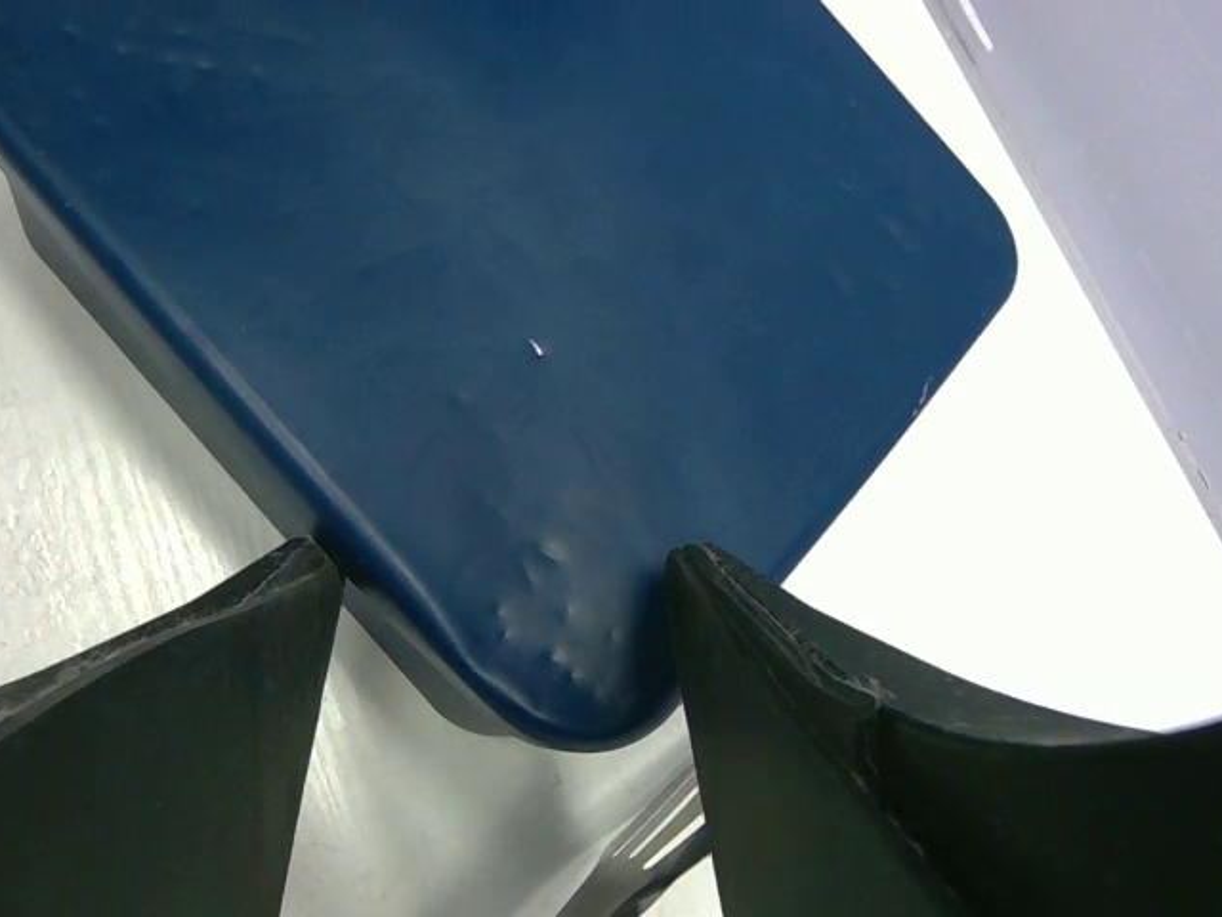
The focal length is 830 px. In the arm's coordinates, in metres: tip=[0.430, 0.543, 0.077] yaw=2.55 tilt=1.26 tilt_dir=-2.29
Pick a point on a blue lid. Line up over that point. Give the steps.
Blue lid: pixel (560, 256)
Where the gripper would land: (499, 558)
Gap right in the image ≈ 0.007 m
Gap up in the image ≈ 0.056 m
Image right, in the arm's axes = (cos(yaw), sin(yaw)) = (cos(2.55), sin(2.55)) = (-0.830, 0.558)
Image up, in the arm's axes = (-sin(yaw), cos(yaw)) = (-0.558, -0.830)
Move = gap right * image right + gap up * image up = 0.007 * (-0.830, 0.558) + 0.056 * (-0.558, -0.830) = (-0.037, -0.043) m
Goal = tip + move = (0.430, 0.543) + (-0.037, -0.043) = (0.393, 0.500) m
Distance to move = sqrt((-0.037)^2 + (-0.043)^2) = 0.057 m
Lined up already (within 0.02 m)? 0.057 >= 0.02, so no
